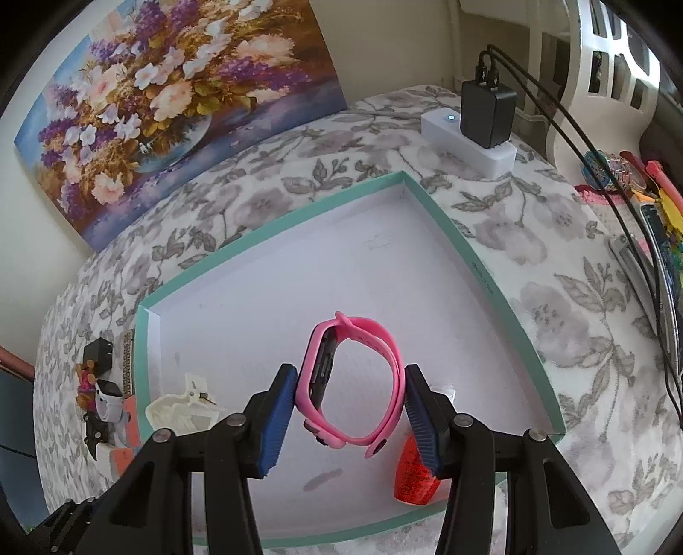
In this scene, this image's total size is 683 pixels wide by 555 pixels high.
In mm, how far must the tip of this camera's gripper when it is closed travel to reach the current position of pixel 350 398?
43

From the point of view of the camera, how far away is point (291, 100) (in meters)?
0.30

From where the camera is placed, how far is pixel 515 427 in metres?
0.13

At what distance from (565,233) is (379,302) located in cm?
19.4

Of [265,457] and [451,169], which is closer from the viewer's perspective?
[265,457]

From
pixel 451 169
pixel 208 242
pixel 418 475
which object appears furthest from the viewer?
pixel 208 242

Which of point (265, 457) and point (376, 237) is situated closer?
point (265, 457)

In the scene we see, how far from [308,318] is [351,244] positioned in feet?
0.23

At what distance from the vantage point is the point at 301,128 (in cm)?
33.5

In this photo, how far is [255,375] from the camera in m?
0.18

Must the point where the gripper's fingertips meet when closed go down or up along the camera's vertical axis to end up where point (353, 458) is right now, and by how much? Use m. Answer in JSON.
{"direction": "down", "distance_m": 0.064}

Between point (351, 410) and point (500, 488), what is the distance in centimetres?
11.7

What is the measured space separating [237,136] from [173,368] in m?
0.34

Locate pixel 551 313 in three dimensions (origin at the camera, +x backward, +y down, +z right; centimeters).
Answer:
(-15.4, 0.9, 15.5)

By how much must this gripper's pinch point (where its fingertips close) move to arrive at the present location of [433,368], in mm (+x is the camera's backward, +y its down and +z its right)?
(-30, 7, 55)

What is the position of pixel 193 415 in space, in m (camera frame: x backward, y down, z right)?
(-0.148, 0.080, -0.106)

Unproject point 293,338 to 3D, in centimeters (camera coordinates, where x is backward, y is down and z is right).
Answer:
(-19.0, 2.8, -3.9)

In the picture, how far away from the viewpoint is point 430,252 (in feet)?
0.64

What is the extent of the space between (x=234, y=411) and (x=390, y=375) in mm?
119

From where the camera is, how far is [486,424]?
135 millimetres

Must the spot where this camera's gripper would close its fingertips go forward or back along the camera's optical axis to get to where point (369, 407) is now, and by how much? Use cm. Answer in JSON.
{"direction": "forward", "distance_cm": 2.9}

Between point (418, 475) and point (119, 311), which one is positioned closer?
point (418, 475)

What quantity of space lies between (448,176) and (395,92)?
0.850 ft

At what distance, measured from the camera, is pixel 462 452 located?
62 mm

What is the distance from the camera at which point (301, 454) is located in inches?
6.01

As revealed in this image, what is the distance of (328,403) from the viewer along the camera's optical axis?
0.16m

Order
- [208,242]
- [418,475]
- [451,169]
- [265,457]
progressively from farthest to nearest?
1. [208,242]
2. [451,169]
3. [418,475]
4. [265,457]
